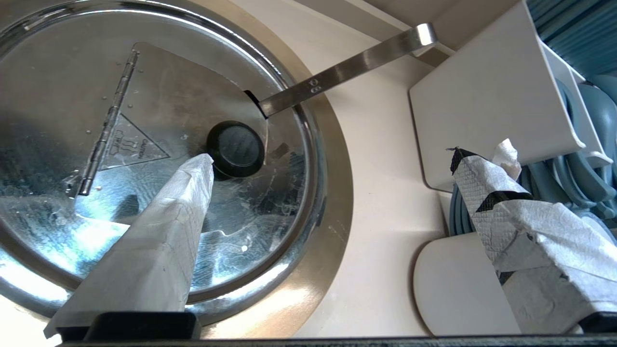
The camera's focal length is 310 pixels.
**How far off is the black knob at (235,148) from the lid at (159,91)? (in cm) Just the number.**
6.4

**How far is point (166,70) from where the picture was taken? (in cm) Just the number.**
21.6

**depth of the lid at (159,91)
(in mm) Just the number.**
210

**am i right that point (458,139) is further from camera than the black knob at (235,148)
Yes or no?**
Yes.

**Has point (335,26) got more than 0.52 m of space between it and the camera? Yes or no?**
No.

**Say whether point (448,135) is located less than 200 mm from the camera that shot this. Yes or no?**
No.

